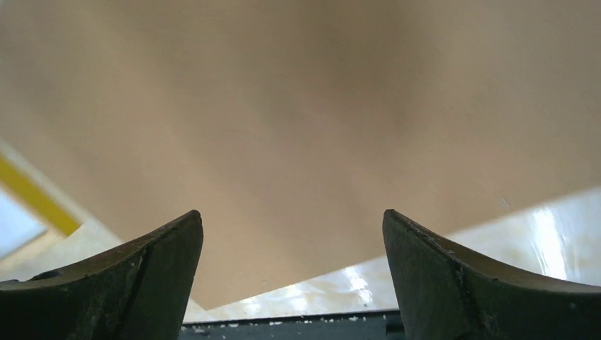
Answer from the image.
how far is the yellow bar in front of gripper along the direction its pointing 108 mm
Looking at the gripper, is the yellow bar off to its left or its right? Left
